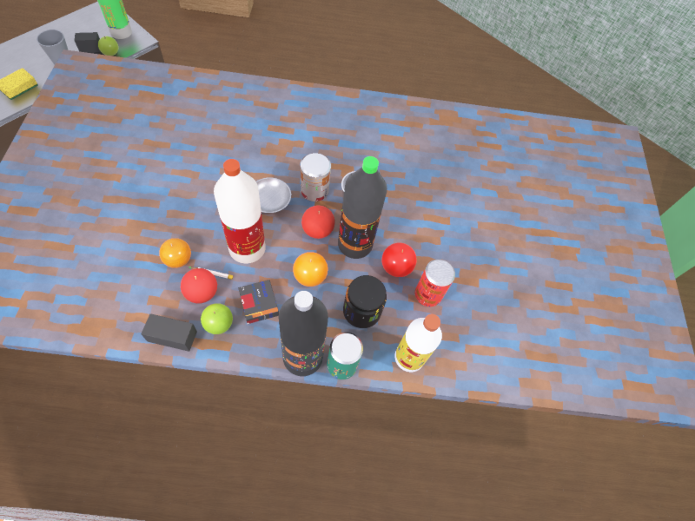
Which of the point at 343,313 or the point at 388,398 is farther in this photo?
the point at 388,398

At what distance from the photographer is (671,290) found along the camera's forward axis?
124.1cm

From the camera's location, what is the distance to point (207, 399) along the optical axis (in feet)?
6.102

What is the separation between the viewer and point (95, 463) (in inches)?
68.00

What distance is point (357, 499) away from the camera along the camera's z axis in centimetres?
174.2

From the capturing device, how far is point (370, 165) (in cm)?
95.3

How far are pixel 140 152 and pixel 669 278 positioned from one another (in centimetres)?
140.7

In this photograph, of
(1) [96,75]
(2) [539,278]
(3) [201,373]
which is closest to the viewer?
(2) [539,278]

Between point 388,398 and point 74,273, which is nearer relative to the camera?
point 74,273

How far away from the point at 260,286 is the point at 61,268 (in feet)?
1.506

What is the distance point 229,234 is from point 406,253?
15.70 inches

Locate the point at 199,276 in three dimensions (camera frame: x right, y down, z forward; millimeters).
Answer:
(-322, 35, 1073)

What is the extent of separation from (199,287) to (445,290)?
53.5 centimetres

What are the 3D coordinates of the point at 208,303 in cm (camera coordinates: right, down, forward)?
(-31.7, 9.8, 112.2)

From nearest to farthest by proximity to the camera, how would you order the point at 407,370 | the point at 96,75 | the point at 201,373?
the point at 407,370
the point at 96,75
the point at 201,373

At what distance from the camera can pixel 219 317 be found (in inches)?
41.17

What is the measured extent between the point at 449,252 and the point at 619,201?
531 mm

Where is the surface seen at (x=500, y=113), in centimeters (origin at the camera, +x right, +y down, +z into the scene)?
(46.1, -44.3, 148.7)

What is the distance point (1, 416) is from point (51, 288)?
3.321 feet

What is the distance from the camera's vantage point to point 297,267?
1.115 metres

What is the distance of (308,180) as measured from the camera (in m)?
1.201

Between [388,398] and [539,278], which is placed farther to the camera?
[388,398]

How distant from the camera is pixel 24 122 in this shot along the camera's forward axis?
4.336ft
